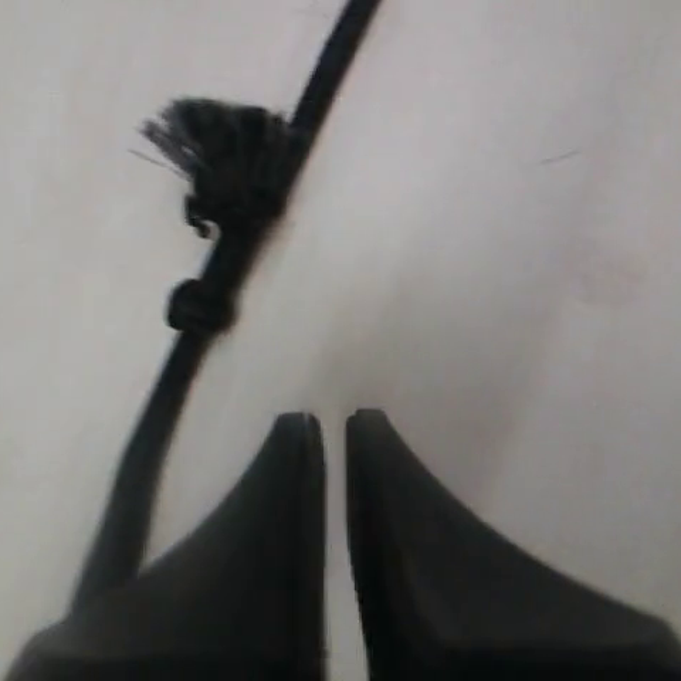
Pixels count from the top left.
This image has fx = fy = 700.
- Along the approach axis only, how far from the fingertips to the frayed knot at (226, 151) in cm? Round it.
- 11 cm
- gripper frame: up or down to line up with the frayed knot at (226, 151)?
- up
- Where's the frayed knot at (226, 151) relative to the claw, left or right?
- left
